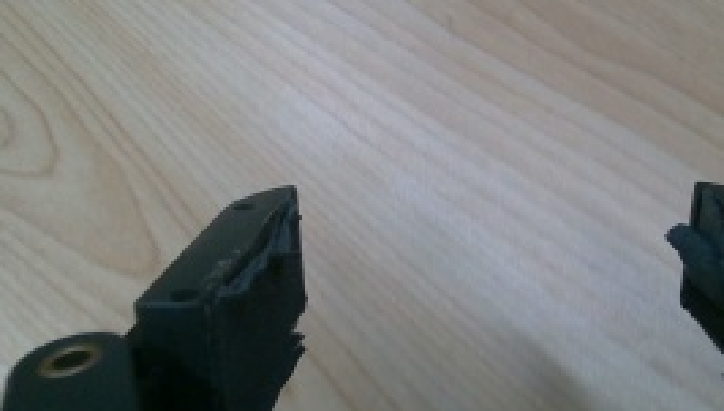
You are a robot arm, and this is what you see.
Input: what's the gap in depth from the spot at pixel 104,202 to the spot at pixel 80,28
Report lengths in m.
Output: 0.023 m
Input: For the spot at pixel 567,276 and the spot at pixel 126,406, which is farther from the camera?
Output: The spot at pixel 567,276
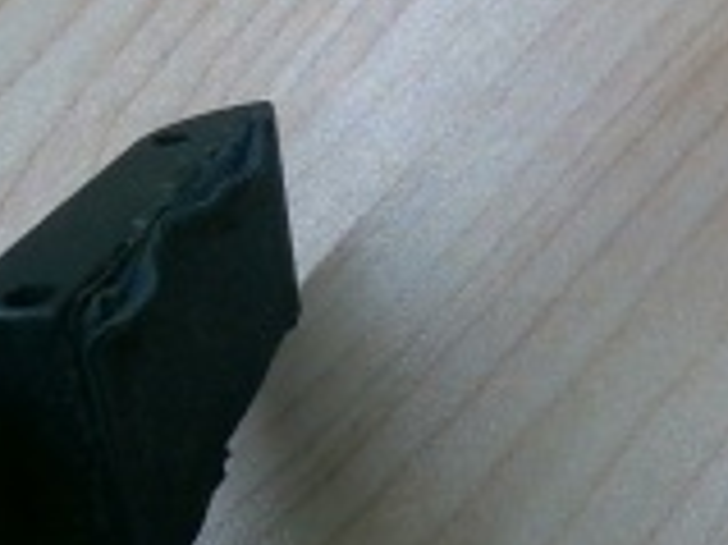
Input: For the spot at pixel 231,263 and the spot at pixel 386,318, which is farther from the camera?
Output: The spot at pixel 386,318
